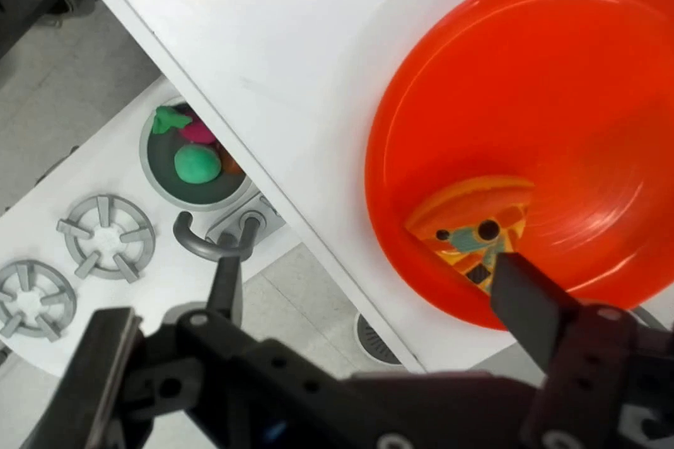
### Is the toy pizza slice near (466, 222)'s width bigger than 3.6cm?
yes

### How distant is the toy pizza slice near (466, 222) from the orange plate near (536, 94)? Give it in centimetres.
7.3cm

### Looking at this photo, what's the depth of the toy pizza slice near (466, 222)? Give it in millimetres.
239mm

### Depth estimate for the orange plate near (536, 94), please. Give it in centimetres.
23.5cm

